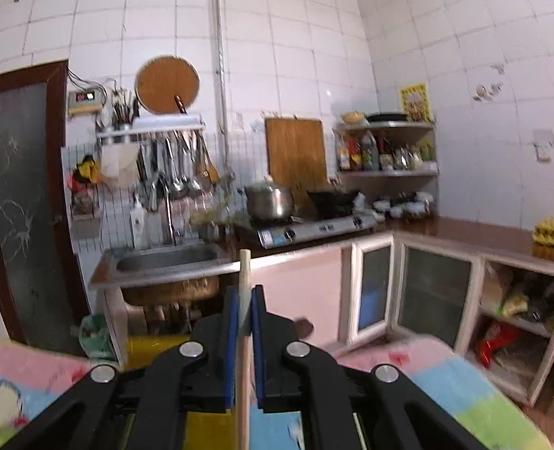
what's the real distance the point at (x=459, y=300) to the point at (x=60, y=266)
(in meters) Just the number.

2.15

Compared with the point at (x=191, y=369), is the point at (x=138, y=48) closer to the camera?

No

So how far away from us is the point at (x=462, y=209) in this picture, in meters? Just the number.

1.66

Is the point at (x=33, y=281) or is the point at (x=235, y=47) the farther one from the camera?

point at (x=235, y=47)

